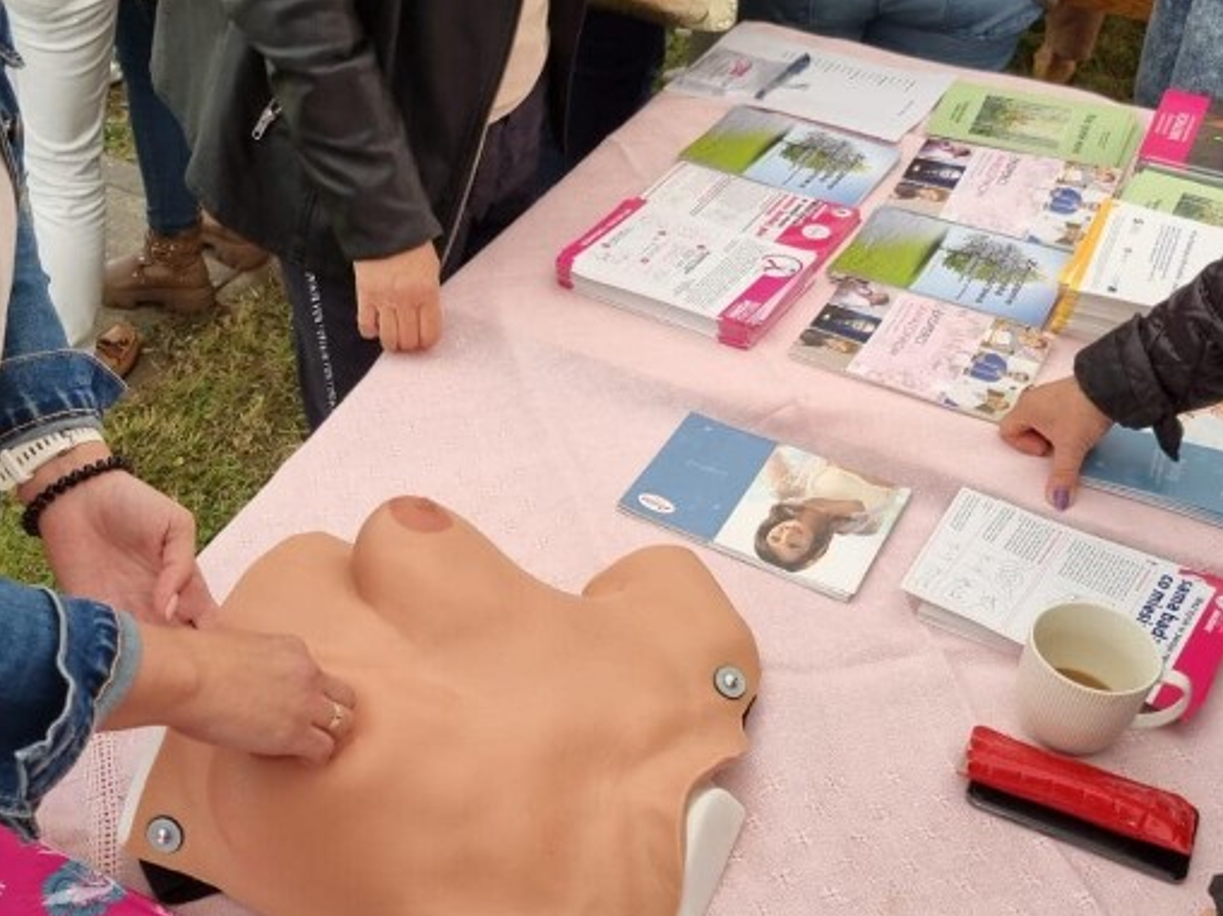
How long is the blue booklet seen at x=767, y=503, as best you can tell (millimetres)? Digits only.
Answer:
175
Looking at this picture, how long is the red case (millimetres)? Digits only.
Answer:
140
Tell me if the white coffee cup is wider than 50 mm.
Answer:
yes
